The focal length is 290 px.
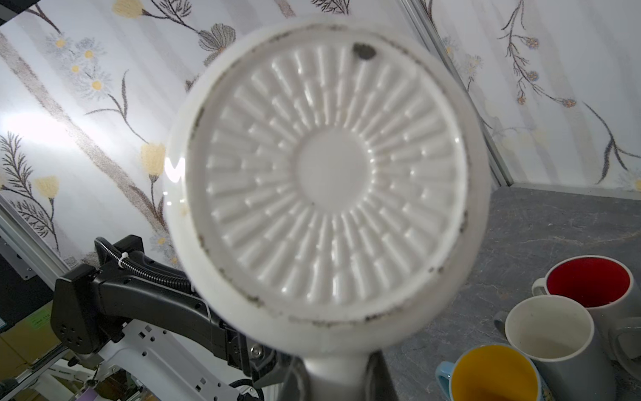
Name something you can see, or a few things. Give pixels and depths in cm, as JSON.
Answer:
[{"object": "yellow-lined butterfly mug", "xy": [494, 393], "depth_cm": 30.2}]

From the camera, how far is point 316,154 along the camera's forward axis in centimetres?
7.5

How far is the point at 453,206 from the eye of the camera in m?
0.07

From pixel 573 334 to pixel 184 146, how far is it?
1.322ft

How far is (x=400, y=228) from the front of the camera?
72mm

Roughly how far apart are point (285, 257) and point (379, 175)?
1.21 inches

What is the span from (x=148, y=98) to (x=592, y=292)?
882mm

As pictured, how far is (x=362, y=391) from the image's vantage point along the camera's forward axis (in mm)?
72

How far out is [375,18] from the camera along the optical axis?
721 millimetres

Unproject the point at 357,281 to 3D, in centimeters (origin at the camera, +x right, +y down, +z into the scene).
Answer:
(0.9, 1.8, 6.9)

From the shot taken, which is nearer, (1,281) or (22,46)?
(22,46)

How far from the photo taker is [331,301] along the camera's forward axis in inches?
2.66

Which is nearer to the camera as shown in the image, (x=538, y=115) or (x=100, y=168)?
(x=538, y=115)

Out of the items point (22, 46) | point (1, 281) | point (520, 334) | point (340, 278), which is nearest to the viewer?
point (340, 278)

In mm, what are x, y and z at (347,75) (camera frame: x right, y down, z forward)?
(8, -31, 75)

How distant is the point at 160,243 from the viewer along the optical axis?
0.73m

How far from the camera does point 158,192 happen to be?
2.348 feet

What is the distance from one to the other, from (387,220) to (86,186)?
82.9cm
